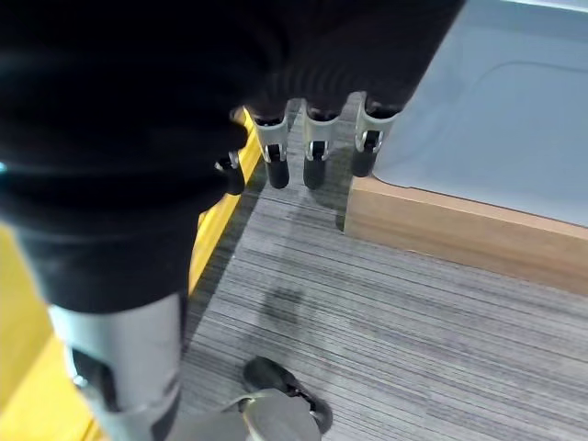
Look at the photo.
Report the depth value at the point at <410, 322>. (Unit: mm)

Estimated at 565 millimeters.

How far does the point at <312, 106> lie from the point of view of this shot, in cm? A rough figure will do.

I'd say 12 centimeters.

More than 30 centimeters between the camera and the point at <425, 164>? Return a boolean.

True

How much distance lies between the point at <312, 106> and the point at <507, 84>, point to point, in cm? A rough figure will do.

It's about 35 centimeters.

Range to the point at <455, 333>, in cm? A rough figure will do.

Depth: 55 centimeters.

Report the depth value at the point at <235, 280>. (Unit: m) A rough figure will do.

Roughly 0.65 meters from the viewpoint.

